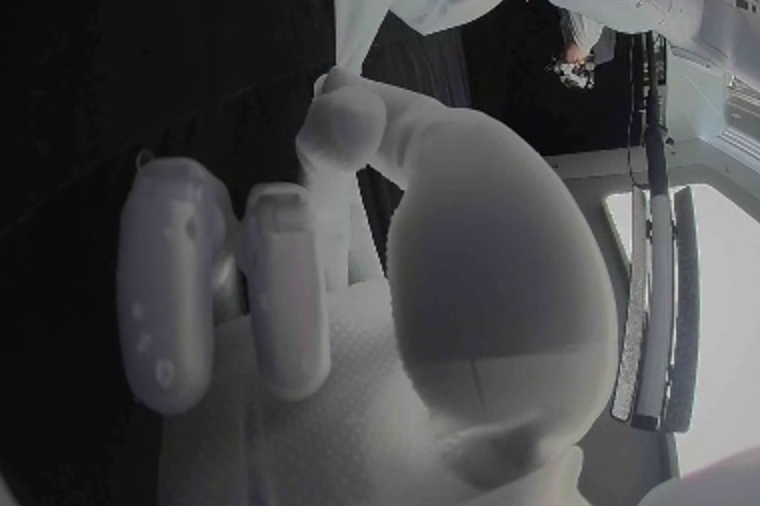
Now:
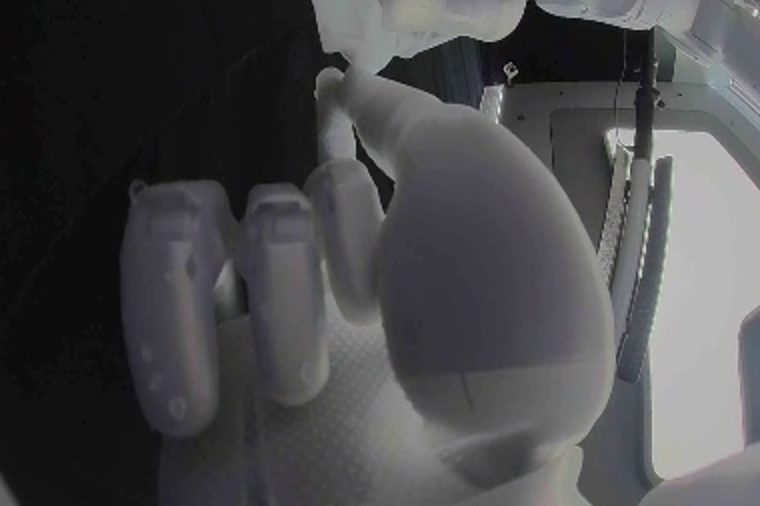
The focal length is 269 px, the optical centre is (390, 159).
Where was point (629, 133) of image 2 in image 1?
[627, 196]
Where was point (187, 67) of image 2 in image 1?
[179, 84]
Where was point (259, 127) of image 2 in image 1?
[249, 167]
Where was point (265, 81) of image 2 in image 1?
[260, 120]
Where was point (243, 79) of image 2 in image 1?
[236, 112]
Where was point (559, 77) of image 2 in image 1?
[553, 151]
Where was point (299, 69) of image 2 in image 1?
[296, 116]
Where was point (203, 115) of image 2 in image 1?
[189, 139]
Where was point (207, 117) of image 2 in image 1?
[193, 142]
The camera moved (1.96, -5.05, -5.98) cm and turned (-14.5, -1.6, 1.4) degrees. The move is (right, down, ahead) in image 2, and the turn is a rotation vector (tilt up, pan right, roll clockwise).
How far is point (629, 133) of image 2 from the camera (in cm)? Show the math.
In image 1: (627, 196)
Lens distortion: too large to triangulate
Depth by eye ≈ 166.5 cm
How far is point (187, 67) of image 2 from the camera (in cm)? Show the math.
In image 1: (179, 84)
Lens distortion: too large to triangulate
Depth by eye ≈ 41.4 cm
